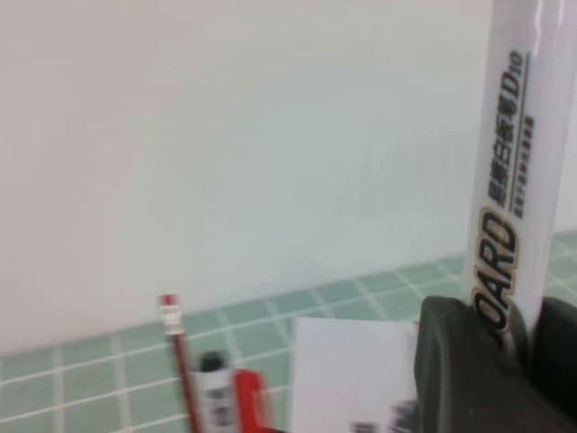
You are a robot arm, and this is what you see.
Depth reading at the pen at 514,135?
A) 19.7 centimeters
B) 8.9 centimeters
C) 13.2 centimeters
B) 8.9 centimeters
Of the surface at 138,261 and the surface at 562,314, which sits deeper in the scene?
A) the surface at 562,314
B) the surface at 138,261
B) the surface at 138,261
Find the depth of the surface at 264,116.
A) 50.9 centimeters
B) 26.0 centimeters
A) 50.9 centimeters
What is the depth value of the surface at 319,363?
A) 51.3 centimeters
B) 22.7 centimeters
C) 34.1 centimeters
A) 51.3 centimeters
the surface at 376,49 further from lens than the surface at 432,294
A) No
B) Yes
A) No
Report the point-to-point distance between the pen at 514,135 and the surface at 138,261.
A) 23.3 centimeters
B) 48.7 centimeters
B) 48.7 centimeters
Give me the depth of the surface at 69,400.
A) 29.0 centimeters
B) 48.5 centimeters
B) 48.5 centimeters
